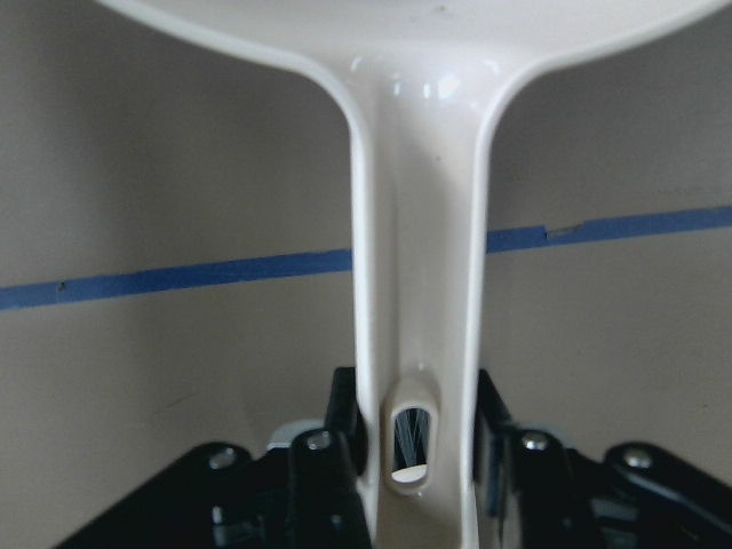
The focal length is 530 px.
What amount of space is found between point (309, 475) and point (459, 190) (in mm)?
96

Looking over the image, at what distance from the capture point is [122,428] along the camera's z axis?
231mm

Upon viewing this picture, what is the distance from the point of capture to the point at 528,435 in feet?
0.357

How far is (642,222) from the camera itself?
221 millimetres

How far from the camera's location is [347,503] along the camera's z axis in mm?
88

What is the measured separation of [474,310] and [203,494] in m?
0.091

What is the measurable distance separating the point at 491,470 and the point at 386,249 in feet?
0.226

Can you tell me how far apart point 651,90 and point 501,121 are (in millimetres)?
59

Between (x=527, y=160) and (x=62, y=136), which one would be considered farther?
(x=527, y=160)

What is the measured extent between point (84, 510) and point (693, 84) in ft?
1.045

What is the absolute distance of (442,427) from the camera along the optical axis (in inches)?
6.18

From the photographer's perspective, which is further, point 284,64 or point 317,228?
point 317,228

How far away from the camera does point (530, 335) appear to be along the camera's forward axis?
23.6 centimetres

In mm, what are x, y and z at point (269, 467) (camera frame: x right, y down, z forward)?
(-20, 39, 106)

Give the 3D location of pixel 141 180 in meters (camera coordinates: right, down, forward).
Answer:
(-0.083, -0.034, 0.191)

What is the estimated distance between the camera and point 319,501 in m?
0.089

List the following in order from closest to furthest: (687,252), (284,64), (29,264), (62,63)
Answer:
(284,64)
(62,63)
(29,264)
(687,252)

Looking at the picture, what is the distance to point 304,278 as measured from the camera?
0.214 meters

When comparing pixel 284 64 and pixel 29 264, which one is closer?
pixel 284 64

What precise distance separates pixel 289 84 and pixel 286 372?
4.64 inches

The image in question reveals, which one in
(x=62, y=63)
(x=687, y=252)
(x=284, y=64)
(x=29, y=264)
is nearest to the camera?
(x=284, y=64)

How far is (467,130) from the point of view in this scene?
0.157 metres

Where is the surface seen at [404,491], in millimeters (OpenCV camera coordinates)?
(10, 65, 158)
